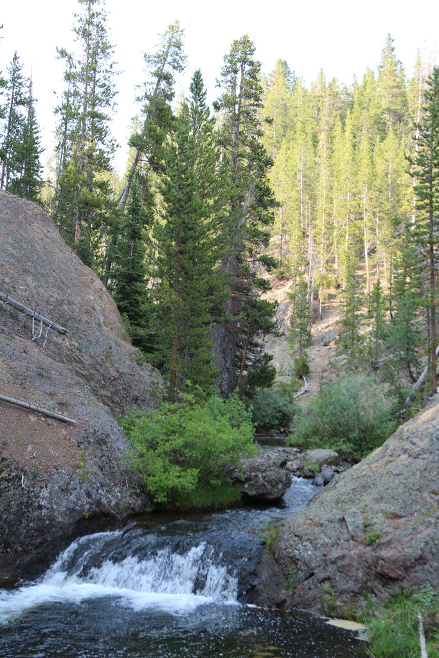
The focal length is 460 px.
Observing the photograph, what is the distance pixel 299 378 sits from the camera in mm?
46969

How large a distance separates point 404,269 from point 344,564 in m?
37.7

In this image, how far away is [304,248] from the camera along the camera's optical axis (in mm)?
63250

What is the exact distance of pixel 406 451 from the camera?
1037 centimetres

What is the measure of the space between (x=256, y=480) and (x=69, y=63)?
96.4ft

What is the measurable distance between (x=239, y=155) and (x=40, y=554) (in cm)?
2650

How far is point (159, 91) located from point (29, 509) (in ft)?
94.8

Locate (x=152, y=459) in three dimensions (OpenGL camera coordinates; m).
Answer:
(-1.94, -3.79, -13.45)

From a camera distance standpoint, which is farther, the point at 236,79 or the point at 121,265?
the point at 236,79

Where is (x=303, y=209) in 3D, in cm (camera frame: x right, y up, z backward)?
(1159, 1654, -6412)

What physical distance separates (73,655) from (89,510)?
4624 mm

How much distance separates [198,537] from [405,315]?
23245 mm

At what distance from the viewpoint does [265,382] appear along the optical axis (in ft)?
107

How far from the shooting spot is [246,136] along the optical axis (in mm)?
31031

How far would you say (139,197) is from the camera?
26.4 meters

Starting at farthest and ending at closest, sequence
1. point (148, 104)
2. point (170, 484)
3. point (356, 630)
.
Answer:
1. point (148, 104)
2. point (170, 484)
3. point (356, 630)

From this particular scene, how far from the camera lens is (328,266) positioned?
204 ft

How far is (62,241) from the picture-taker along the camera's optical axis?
80.4 feet

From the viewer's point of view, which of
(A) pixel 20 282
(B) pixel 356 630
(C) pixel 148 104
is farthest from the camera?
(C) pixel 148 104

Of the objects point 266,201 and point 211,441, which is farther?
point 266,201

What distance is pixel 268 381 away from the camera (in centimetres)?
3294

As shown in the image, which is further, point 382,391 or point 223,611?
point 382,391

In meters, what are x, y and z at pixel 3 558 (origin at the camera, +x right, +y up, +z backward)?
(-4.50, -4.78, -9.62)
